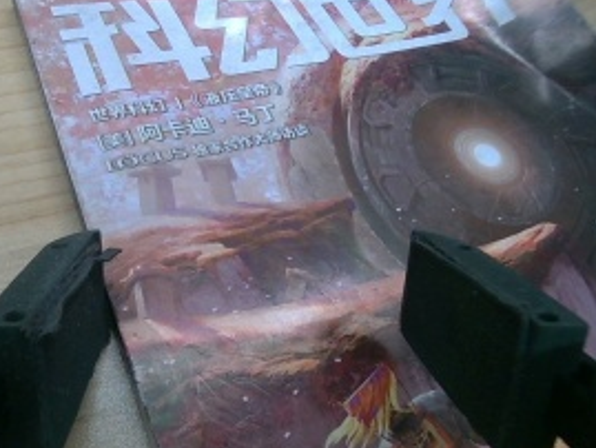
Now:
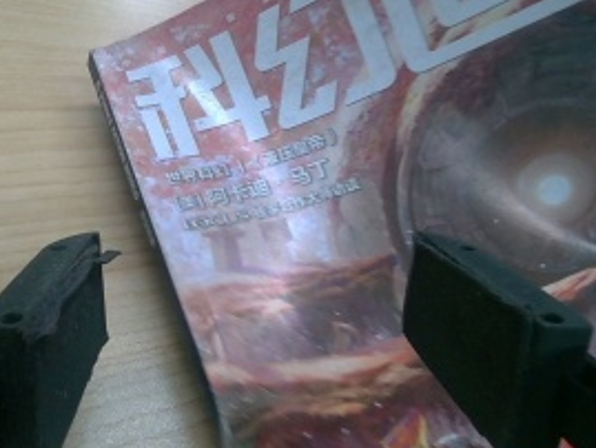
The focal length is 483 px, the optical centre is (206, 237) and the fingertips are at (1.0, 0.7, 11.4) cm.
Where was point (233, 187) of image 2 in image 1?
[169, 123]
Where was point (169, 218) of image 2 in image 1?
[89, 160]
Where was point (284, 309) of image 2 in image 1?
[225, 254]
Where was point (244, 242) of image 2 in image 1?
[180, 181]
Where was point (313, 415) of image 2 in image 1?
[255, 375]
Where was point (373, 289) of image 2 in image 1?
[330, 233]
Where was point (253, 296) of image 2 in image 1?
[187, 240]
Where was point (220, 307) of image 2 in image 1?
[144, 255]
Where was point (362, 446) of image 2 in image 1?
[316, 409]
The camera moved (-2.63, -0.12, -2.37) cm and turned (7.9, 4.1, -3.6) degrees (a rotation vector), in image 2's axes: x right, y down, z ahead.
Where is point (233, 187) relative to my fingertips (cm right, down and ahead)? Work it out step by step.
Match in image 1: (169, 123)
Lens distortion: small
Corrected for the turn = (169, 123) rotated by (-7.9, -4.1, 3.6) degrees = (140, 188)
Parallax in x = 140 - 233 = -93 px
Pixels from centre = 140 - 206 = -66 px
Depth = (focal length × move right - pixels from centre × move ahead) / parallax = (483 × (-2.63) - (-66) × (-2.37)) / (-93) = (-1270.29 - 156.42) / (-93) = -1426.71 / (-93) = 15.3 cm
Right of the camera = (x - centre x) × depth / focal length = (233 - 206) × 15.3 / 483 = 0.9 cm
Down from the camera = (y - centre y) × depth / focal length = (187 - 237) × 15.3 / 483 = -1.6 cm
Offset = (right, down, depth) - fingertips = (0.9, -1.6, 15.3) - (1.0, 0.7, 11.4) = (-0.1, -2.3, 3.9) cm
Would closing now pinch that exact spot? no
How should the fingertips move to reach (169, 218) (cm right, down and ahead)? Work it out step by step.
Match in image 1: (89, 160)
Lens distortion: small
Corrected for the turn = (89, 160) rotated by (-7.9, -4.1, 3.6) degrees = (57, 218)
Parallax in x = 57 - 169 = -112 px
Pixels from centre = 57 - 206 = -149 px
Depth = (focal length × move right - pixels from centre × move ahead) / parallax = (483 × (-2.63) - (-149) × (-2.37)) / (-112) = (-1270.29 - 353.13) / (-112) = -1623.42 / (-112) = 14.5 cm
Right of the camera = (x - centre x) × depth / focal length = (169 - 206) × 14.5 / 483 = -1.1 cm
Down from the camera = (y - centre y) × depth / focal length = (218 - 237) × 14.5 / 483 = -0.6 cm
Offset = (right, down, depth) - fingertips = (-1.1, -0.6, 14.5) - (1.0, 0.7, 11.4) = (-2.1, -1.3, 3.1) cm
Would closing now pinch that exact spot? no
